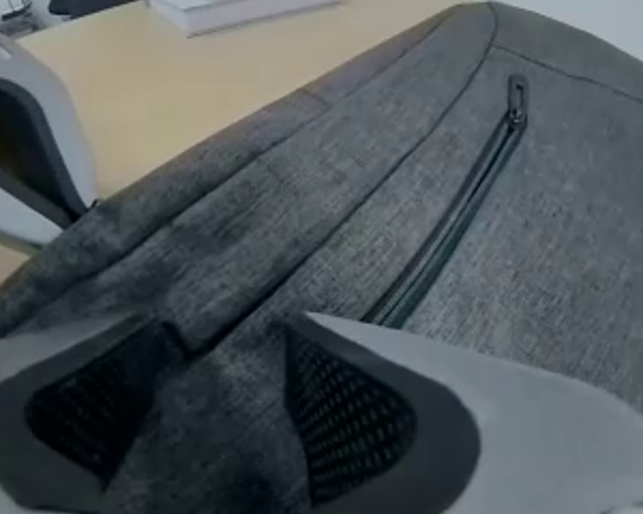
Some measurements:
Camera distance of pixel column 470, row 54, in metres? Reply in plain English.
Pixel column 470, row 54 lies at roughly 0.168 m from the camera.
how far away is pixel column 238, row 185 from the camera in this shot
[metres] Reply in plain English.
Seen from the camera, pixel column 238, row 185 lies at a depth of 0.117 m.
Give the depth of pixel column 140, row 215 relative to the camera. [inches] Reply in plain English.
Relative to the camera, pixel column 140, row 215 sits at a depth of 4.0 in.
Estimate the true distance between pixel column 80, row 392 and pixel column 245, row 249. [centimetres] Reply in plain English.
The estimated distance from pixel column 245, row 249 to pixel column 80, row 392 is 6.6 cm.
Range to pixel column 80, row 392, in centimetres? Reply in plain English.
Pixel column 80, row 392 is at a depth of 6.6 cm.
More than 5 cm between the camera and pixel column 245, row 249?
Yes
